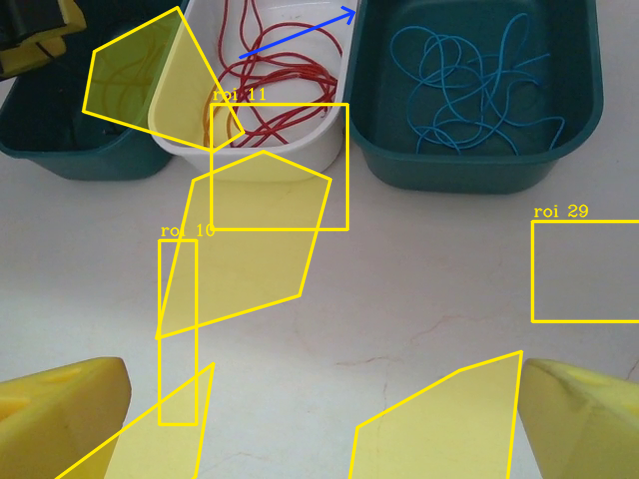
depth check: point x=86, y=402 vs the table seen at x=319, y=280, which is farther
the table seen at x=319, y=280
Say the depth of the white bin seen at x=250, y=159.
296mm
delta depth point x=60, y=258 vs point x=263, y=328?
69mm
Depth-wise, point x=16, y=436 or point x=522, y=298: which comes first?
point x=16, y=436
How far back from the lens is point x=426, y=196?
310mm
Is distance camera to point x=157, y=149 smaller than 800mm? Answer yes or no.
yes
